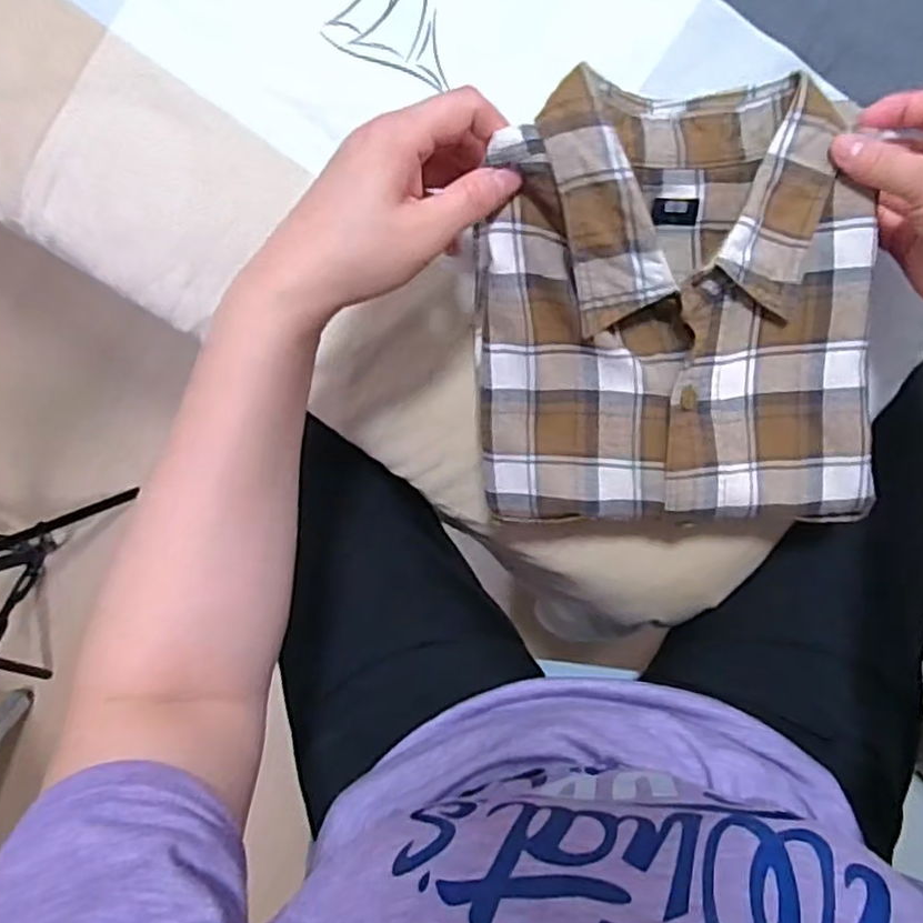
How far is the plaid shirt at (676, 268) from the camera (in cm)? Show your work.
Edges: (587, 65), (587, 521)
Actual size ~ 24.9 cm
Size in the image = 521 - 65 = 456 px
Focal length ~ 710 px
Depth = focal length * actual size / size in the image = 710 * 24.9 / 456 = 38.8 cm
